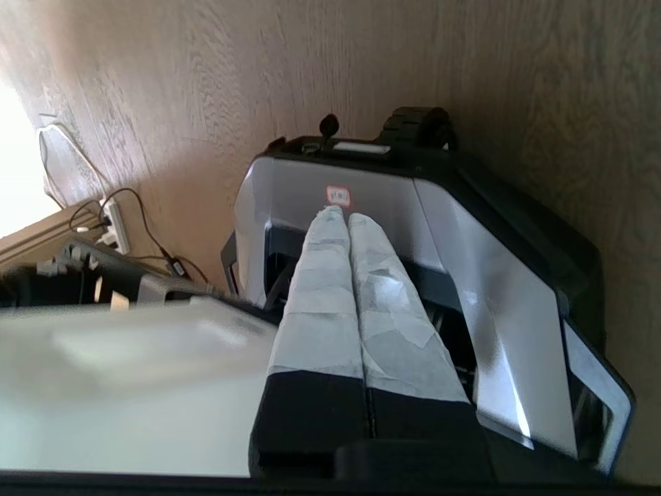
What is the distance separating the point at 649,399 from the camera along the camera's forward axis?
713 millimetres

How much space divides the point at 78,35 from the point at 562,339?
50.08 inches

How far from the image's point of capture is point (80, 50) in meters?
1.13

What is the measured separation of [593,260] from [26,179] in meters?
2.29

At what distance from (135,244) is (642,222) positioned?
153.2cm

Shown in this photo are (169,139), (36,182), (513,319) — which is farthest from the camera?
(36,182)

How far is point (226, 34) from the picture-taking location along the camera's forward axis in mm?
823

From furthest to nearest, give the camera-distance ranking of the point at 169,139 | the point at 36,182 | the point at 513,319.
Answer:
the point at 36,182
the point at 169,139
the point at 513,319

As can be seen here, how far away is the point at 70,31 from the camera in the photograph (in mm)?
1116

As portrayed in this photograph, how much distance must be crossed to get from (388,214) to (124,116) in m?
0.95

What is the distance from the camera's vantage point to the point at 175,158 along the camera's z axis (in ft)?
3.69

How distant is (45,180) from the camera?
185.5 centimetres

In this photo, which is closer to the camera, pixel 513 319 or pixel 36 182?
pixel 513 319

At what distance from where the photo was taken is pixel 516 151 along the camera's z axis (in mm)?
629

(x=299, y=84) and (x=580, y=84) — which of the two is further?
(x=299, y=84)

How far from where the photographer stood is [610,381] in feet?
1.58

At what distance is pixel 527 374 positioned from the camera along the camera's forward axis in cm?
51.0

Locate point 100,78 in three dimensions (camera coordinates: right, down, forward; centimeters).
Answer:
(-61.6, -45.3, 114.4)

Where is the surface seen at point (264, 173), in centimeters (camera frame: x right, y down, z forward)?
(-9.3, -10.2, 60.8)

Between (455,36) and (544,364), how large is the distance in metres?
0.43

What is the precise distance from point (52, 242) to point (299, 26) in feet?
3.97

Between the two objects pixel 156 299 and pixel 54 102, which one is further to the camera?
pixel 54 102

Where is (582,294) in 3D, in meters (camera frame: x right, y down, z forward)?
(0.263, 0.049, 0.477)
